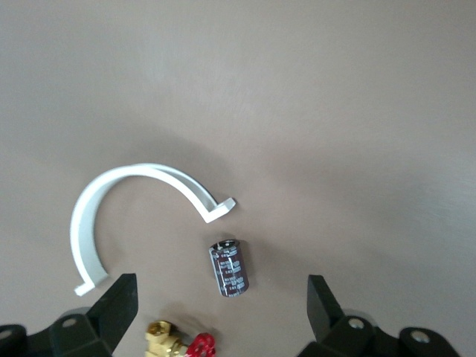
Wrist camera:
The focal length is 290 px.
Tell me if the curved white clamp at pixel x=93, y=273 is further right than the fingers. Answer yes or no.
No

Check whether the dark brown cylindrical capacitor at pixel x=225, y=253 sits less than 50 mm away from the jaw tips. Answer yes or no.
No

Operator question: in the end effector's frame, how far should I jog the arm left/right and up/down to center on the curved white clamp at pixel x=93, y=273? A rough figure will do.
15 cm to the left; 5 cm down.

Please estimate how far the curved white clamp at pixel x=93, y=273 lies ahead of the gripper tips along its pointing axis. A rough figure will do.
Roughly 14 cm.

